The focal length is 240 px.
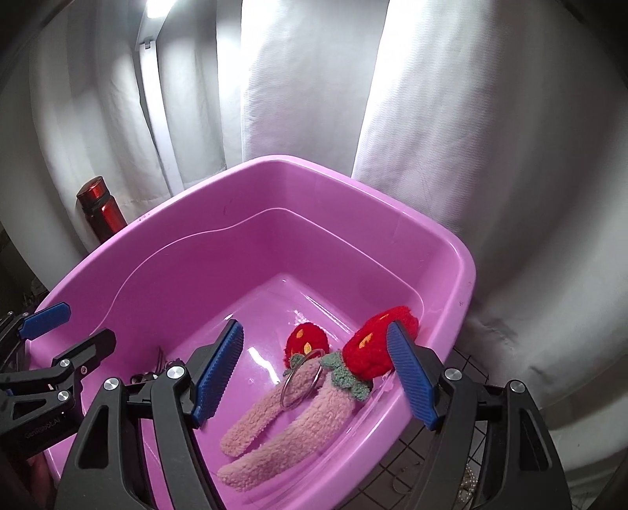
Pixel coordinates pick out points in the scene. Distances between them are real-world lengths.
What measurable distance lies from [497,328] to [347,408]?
233 millimetres

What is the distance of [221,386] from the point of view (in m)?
0.080

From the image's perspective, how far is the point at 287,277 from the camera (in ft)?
1.200

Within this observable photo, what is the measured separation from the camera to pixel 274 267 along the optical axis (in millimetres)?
354

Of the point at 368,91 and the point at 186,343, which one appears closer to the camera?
the point at 368,91

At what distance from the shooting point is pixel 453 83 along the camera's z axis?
0.340 ft

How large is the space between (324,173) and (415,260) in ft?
0.393

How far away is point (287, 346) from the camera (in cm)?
28.5

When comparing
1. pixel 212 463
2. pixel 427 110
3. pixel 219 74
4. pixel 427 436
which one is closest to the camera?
pixel 427 110

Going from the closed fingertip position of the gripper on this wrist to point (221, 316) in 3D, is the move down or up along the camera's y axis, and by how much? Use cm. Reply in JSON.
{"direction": "down", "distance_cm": 3.0}

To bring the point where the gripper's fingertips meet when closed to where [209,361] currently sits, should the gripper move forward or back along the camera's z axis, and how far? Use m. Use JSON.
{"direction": "back", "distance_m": 0.050}

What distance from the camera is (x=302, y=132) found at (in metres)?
0.257

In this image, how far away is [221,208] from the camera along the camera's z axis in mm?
243

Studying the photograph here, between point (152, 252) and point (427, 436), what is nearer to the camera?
point (152, 252)

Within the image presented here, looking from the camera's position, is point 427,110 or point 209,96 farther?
point 209,96

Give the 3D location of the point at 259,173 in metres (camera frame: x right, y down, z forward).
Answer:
(-0.063, -0.106, 0.252)

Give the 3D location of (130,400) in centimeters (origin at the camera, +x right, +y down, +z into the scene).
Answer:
(-6.4, 4.5, 5.6)

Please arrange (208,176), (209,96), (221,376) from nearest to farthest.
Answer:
(221,376), (209,96), (208,176)

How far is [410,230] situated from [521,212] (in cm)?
12.4

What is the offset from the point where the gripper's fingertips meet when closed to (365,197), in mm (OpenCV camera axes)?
(43, -100, 79)

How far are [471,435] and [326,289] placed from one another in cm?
28.1

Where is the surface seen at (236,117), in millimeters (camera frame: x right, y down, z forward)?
(-141, -270, 355)

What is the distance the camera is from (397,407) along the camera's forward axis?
0.094 m

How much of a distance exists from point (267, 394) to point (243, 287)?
0.507ft

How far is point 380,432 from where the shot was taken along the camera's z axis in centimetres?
8.7

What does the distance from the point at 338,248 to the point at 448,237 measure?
0.124 m

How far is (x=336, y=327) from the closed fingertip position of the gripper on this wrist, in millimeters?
197
